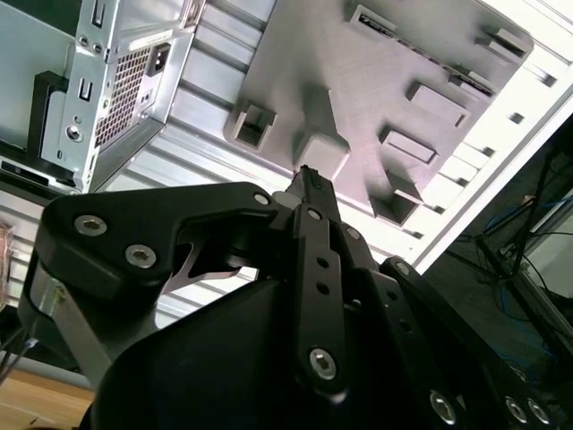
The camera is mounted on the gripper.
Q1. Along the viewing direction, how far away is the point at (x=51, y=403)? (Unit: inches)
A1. 31.2 in

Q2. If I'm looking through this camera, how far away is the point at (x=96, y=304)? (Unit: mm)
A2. 74 mm

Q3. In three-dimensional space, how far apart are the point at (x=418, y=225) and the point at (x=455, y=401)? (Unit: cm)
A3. 36.5 cm

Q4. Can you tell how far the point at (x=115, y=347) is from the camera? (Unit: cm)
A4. 6.9 cm

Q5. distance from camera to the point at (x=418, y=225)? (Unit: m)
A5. 0.414 m

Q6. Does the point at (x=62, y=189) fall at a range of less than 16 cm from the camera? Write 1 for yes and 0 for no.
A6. 0

